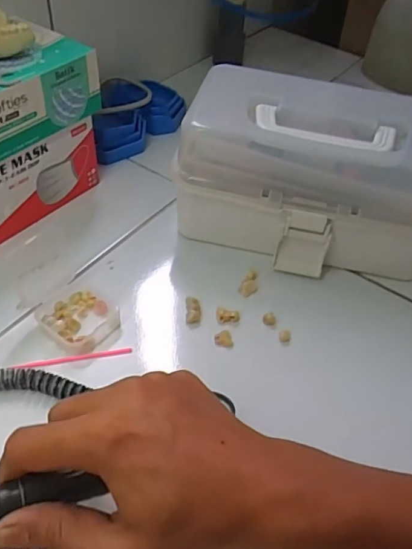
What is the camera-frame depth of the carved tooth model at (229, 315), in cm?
43.1
